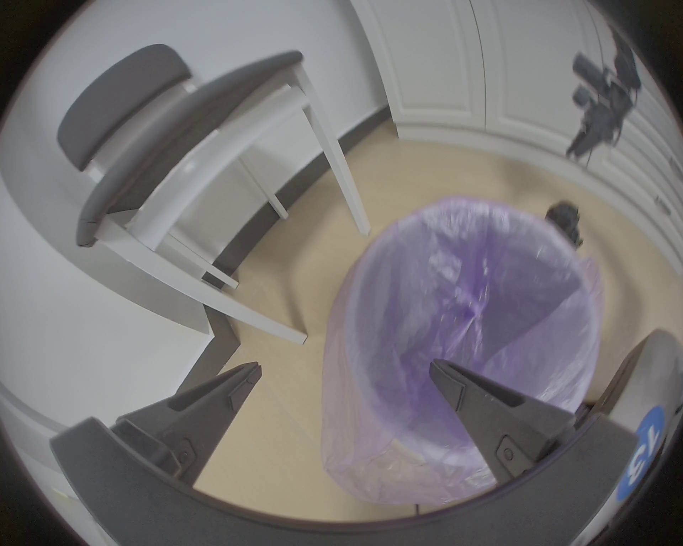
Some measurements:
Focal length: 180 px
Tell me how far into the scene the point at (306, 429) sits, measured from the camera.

Roughly 30.8 cm

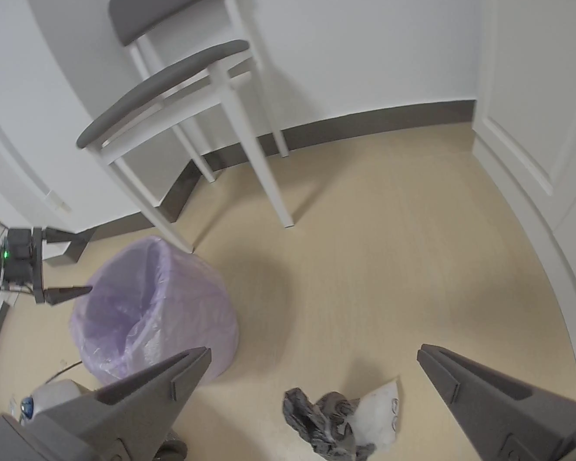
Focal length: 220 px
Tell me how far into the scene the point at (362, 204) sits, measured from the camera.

Roughly 56.8 cm

